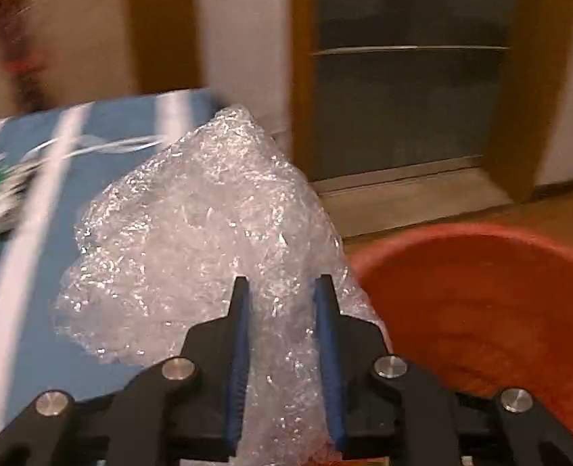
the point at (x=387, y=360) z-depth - 8.0 centimetres.
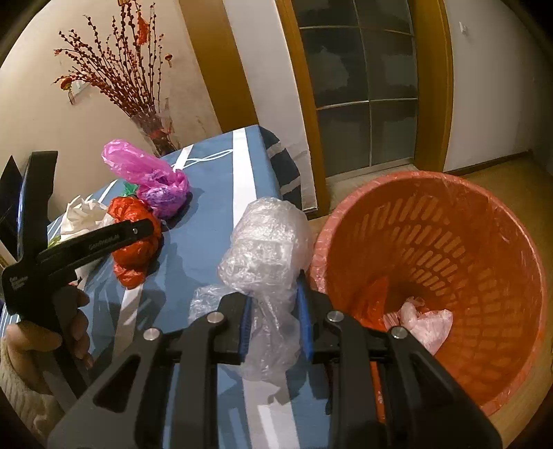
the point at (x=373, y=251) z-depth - 28.0 centimetres.
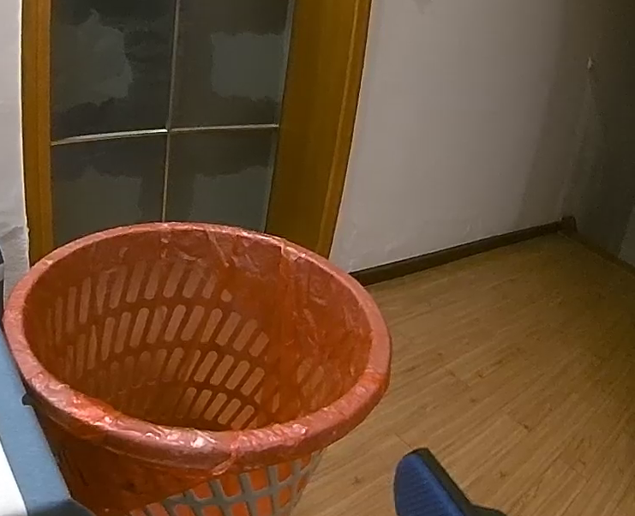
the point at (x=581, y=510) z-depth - 125.3 centimetres.
